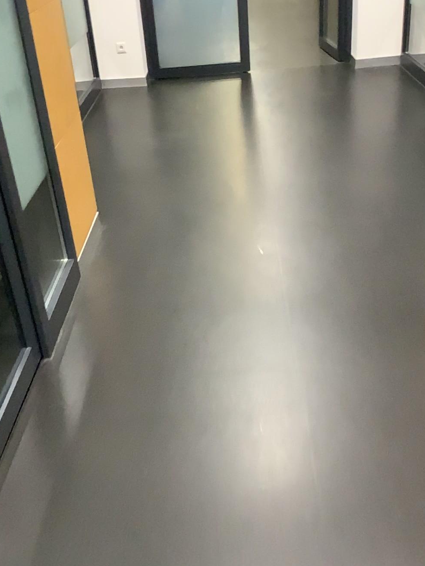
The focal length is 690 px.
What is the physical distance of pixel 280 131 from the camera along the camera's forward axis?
4.68 metres

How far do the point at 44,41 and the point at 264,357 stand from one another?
1.61 meters

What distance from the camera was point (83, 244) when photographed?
128 inches

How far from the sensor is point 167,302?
279cm

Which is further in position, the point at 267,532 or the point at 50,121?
the point at 50,121

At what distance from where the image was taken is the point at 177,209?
3694 millimetres

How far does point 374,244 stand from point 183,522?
177 centimetres

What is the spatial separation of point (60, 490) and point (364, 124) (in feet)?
11.7

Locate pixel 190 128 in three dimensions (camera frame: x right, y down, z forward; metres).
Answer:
(-0.16, -1.11, 4.96)

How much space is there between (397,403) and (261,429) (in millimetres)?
433

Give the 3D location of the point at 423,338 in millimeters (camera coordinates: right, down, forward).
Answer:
(741, 196, 2413)

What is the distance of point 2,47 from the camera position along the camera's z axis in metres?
2.34

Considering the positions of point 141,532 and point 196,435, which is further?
point 196,435

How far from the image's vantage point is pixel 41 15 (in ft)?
9.03

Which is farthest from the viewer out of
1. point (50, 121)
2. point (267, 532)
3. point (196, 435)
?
point (50, 121)

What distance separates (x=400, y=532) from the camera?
5.48 feet

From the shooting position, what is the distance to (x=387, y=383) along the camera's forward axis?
2.20 meters

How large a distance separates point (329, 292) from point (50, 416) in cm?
120

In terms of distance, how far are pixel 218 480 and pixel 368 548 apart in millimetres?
441

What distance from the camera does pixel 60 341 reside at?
259cm

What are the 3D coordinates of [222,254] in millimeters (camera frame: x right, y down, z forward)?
(45, -130, 3148)

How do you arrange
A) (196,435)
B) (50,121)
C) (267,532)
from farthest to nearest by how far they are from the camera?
1. (50,121)
2. (196,435)
3. (267,532)
